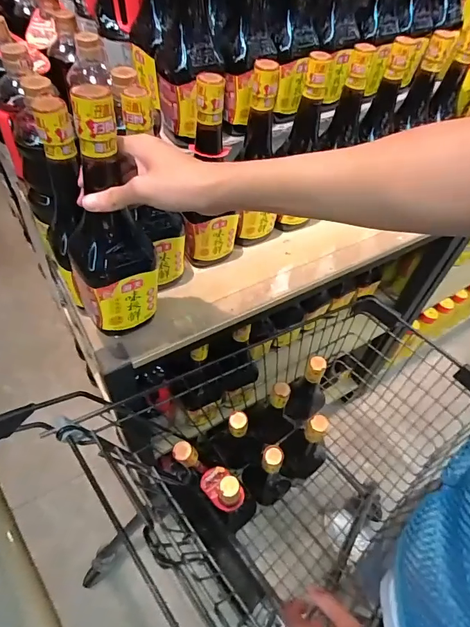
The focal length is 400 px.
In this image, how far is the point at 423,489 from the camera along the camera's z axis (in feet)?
2.274

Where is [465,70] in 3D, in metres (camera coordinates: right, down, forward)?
(0.437, -0.459, 0.754)

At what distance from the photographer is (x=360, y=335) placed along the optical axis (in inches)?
36.95

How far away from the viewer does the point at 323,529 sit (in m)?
0.832

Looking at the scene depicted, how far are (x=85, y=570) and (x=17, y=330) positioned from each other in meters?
1.307

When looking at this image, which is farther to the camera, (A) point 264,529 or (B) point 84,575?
(B) point 84,575

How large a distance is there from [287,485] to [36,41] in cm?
91.3

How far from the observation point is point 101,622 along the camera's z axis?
0.989 m

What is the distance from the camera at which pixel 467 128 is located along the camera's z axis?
285 millimetres

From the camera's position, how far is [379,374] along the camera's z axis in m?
0.948

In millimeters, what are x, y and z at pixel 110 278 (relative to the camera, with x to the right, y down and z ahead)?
(-131, -37, 419)

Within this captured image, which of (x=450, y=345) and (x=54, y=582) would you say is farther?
(x=450, y=345)

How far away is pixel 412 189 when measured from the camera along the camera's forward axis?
0.308 meters

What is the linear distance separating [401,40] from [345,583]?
95.2 cm

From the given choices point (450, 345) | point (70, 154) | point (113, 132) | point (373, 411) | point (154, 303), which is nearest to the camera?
point (113, 132)

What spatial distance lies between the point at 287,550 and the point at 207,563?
1.027ft

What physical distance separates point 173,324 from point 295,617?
377 millimetres

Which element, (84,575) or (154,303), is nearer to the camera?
(154,303)

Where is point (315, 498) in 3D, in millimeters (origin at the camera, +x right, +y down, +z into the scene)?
(175, 403, 866)

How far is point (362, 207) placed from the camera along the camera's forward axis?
0.331 meters

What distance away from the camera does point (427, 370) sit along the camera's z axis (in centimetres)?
82.1

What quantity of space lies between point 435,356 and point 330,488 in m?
0.364

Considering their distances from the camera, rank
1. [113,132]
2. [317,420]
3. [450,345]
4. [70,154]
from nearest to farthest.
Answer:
1. [113,132]
2. [70,154]
3. [317,420]
4. [450,345]
